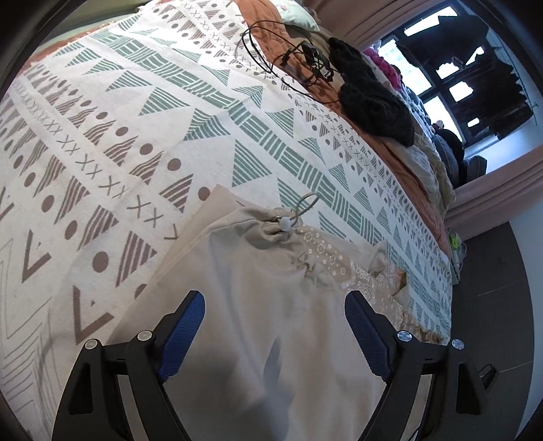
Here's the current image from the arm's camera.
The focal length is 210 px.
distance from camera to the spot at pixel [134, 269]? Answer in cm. 14 cm
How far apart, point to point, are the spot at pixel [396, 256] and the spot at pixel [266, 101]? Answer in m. 0.46 m
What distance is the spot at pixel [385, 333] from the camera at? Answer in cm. 7 cm
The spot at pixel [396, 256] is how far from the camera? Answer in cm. 45 cm
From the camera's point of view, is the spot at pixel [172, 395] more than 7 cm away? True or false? true
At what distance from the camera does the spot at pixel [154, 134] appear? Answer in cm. 19 cm
